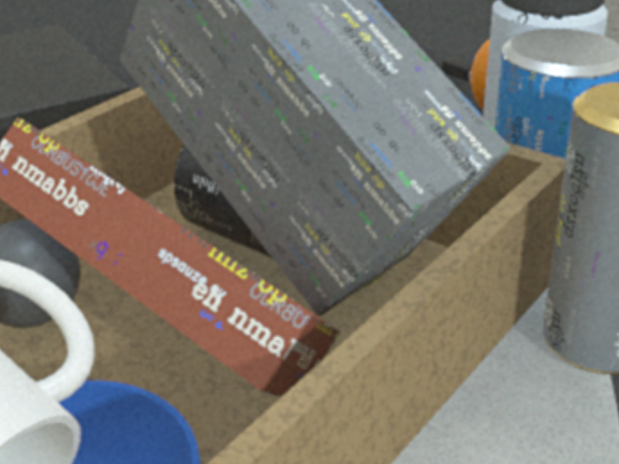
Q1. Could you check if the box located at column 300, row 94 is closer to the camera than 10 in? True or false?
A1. False.

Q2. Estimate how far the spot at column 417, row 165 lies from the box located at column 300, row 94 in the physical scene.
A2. 2.1 in.

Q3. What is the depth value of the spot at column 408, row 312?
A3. 14.5 in.

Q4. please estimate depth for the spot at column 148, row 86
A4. 17.0 in.

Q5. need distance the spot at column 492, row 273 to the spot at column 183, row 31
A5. 7.2 in.

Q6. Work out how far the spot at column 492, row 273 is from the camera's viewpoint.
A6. 17.0 in.

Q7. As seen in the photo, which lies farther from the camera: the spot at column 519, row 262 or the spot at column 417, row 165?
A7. The spot at column 519, row 262.

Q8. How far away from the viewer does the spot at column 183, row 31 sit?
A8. 15.3 in.

